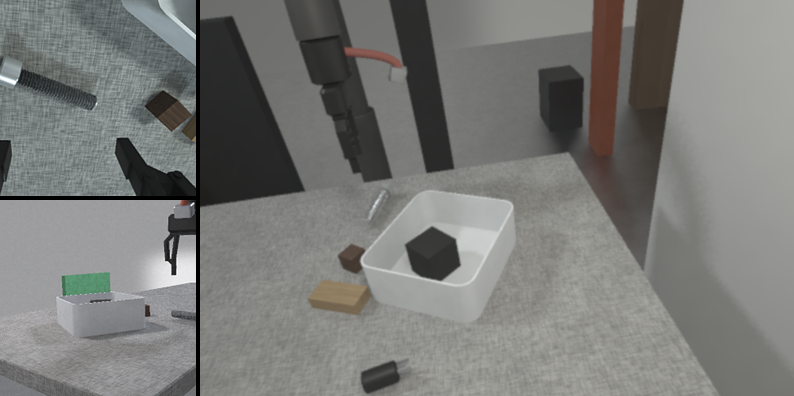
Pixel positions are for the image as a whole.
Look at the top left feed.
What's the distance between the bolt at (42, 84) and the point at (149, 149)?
19.1cm

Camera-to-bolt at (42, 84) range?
21.7cm

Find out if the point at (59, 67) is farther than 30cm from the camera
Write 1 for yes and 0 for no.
0

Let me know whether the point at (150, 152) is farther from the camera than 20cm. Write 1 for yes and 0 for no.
1

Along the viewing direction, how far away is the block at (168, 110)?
26.8cm

